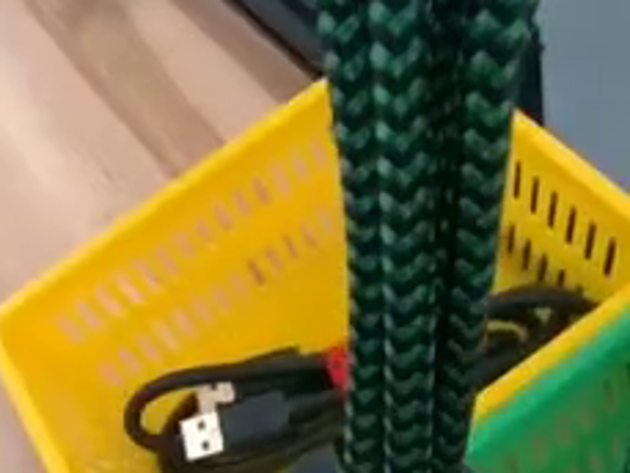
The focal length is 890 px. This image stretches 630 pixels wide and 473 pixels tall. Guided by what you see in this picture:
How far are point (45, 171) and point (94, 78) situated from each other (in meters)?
0.050

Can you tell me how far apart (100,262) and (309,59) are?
132mm

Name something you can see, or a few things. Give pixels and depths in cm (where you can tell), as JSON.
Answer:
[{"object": "green braided USB cable", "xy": [414, 171]}, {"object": "black-and-red cable", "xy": [262, 413]}, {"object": "yellow bin", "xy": [83, 350], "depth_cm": 26.3}]

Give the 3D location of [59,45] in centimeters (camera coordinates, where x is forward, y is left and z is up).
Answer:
(41.0, 11.6, 8.5)

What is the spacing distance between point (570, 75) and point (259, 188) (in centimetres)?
126.1

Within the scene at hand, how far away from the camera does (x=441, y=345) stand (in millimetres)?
76

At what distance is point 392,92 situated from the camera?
0.219ft

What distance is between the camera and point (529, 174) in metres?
0.243

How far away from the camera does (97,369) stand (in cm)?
26.8

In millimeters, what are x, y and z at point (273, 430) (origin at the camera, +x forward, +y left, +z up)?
(243, 12, -54)

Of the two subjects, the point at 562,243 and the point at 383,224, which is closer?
the point at 383,224

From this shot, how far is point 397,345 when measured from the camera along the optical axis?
0.075 metres

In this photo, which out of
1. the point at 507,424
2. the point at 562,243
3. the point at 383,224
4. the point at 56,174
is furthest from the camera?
the point at 56,174

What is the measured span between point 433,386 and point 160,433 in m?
0.195

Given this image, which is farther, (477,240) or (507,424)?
(507,424)

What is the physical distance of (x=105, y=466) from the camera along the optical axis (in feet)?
0.773

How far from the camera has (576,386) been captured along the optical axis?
19.7 centimetres

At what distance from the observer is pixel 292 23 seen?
1.151ft
